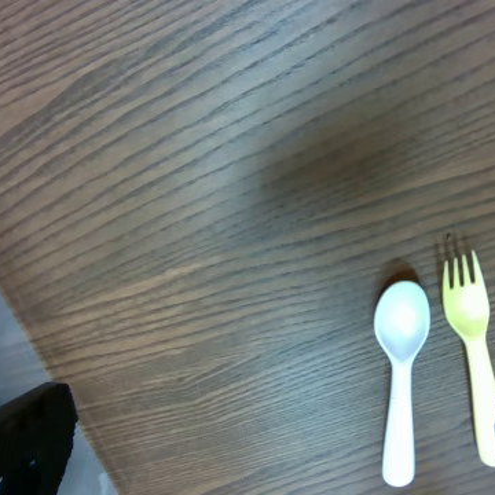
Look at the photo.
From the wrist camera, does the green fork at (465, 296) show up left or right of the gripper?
Right
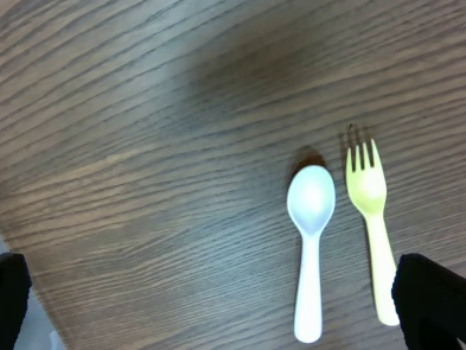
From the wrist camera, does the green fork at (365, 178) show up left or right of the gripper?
Right
